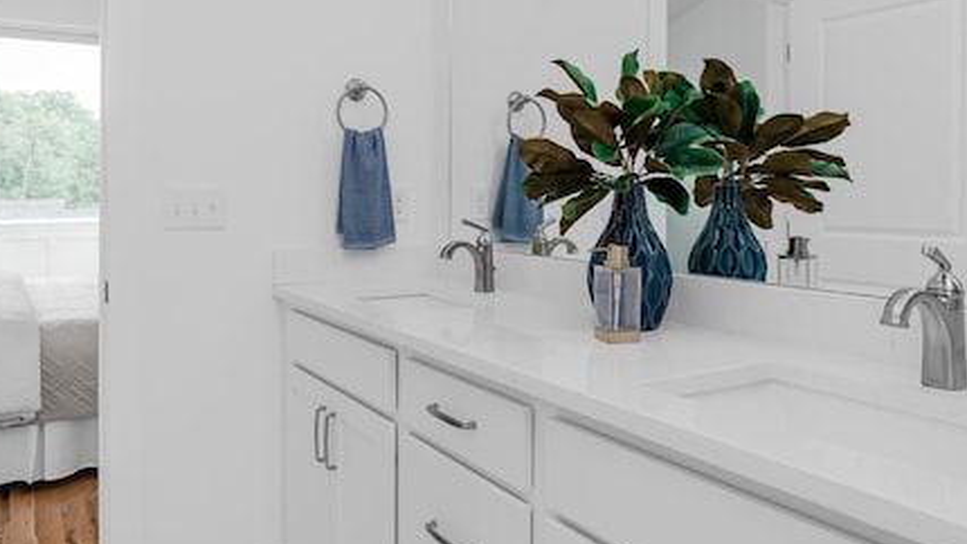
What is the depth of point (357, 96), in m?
2.209
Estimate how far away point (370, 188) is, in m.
2.164
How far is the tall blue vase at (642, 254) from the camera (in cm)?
146.2
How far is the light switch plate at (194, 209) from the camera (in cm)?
199.7
